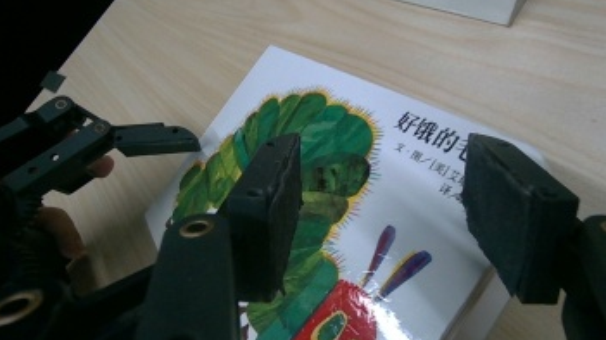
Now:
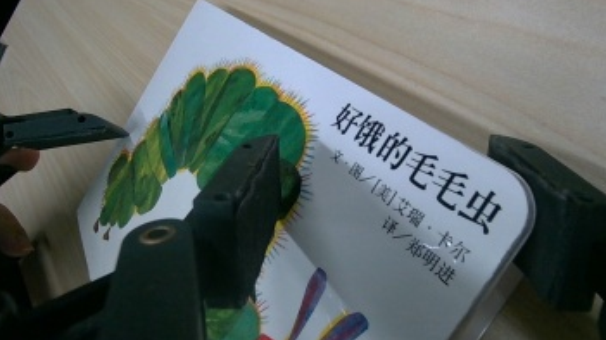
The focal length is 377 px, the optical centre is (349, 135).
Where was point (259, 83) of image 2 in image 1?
[330, 102]
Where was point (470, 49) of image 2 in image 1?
[495, 86]
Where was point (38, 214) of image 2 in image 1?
[92, 223]
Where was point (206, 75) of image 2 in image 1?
[279, 99]
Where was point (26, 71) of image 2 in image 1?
[85, 99]
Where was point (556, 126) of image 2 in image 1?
[562, 140]
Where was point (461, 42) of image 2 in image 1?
[489, 81]
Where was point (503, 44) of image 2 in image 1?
[520, 83]
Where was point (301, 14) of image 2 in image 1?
[357, 59]
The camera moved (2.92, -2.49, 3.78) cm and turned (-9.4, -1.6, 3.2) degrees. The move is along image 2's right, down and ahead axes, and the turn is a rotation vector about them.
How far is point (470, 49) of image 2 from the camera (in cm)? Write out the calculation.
Same point in image 1: (495, 86)
Lens distortion: small
Without the rotation = (495, 86) rotated by (9.4, 1.6, -3.2) degrees = (508, 11)
Parallax in x = 508 - 470 = 38 px
Pixels from centre = 508 - 349 = 159 px
Depth = (focal length × move right - pixels from centre × move ahead) / parallax = (377 × 2.92 - 159 × 3.78) / 38 = (1100.84 - 601.02) / 38 = 499.82 / 38 = 13.2 cm
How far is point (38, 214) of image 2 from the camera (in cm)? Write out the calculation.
Same point in image 1: (92, 223)
Lens distortion: small
Without the rotation = (92, 223) rotated by (9.4, 1.6, -3.2) degrees = (117, 172)
Parallax in x = 117 - 38 = 79 px
Pixels from centre = 117 - 349 = -232 px
Depth = (focal length × move right - pixels from centre × move ahead) / parallax = (377 × 2.92 - (-232) × 3.78) / 79 = (1100.84 - (-876.96)) / 79 = 1977.8 / 79 = 25.0 cm
